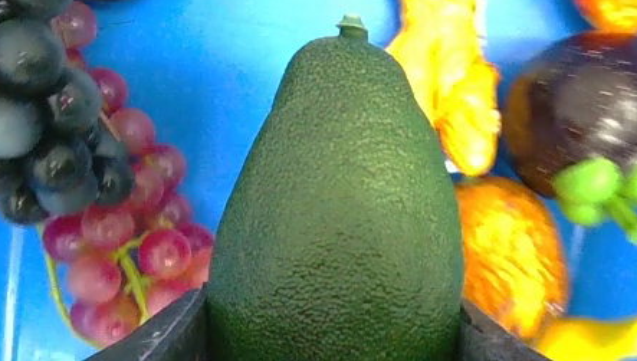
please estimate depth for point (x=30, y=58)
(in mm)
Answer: Somewhere near 161 mm.
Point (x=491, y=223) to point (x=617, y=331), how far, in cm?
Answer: Approximately 5.9 cm.
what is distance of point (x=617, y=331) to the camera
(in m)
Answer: Depth: 0.215 m.
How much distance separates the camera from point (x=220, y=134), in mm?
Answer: 259 mm from the camera.
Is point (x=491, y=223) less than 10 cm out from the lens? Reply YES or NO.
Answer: NO
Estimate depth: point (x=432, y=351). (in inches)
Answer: Maybe 4.5 in.
